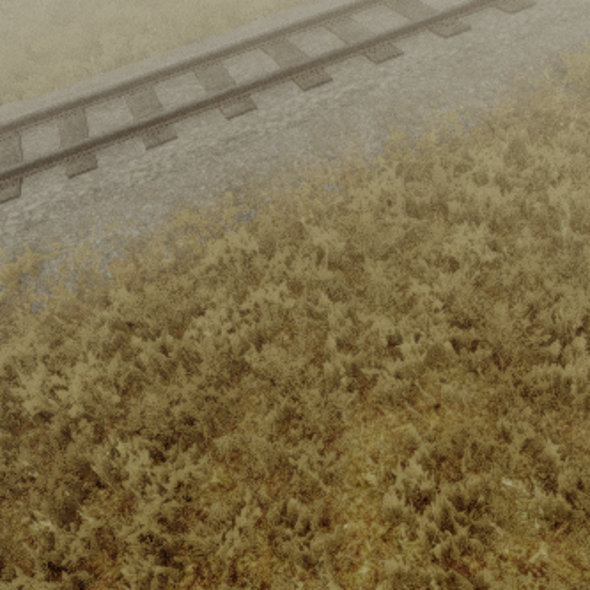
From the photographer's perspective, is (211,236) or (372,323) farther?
(211,236)

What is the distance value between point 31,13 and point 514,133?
13023mm

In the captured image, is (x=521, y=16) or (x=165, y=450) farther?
(x=521, y=16)

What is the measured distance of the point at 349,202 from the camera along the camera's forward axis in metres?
7.19

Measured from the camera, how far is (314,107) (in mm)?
7966

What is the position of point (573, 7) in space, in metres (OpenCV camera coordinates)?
(4.44, -4.60, 8.52)

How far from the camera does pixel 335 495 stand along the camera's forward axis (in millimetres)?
4886

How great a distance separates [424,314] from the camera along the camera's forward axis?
18.2ft

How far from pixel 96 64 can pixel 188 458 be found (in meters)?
9.09

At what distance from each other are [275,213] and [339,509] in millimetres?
3432

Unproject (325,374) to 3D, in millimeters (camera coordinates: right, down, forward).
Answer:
(282, 702, 5306)

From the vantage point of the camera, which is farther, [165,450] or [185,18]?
[185,18]

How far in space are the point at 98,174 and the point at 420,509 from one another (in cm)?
586

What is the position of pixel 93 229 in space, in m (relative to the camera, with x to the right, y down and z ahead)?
(-2.47, -0.84, 6.97)

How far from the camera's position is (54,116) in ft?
29.7

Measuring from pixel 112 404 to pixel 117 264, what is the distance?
6.01 feet

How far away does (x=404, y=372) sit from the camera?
525cm

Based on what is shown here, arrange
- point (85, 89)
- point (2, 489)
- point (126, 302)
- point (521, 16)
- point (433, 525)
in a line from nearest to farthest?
point (433, 525)
point (2, 489)
point (126, 302)
point (521, 16)
point (85, 89)

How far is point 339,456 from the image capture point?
5098 mm

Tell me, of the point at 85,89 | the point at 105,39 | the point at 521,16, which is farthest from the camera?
the point at 105,39

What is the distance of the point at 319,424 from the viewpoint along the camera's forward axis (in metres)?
5.27

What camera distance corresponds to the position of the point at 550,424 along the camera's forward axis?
4.90 metres

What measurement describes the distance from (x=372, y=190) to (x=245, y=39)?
4539 mm
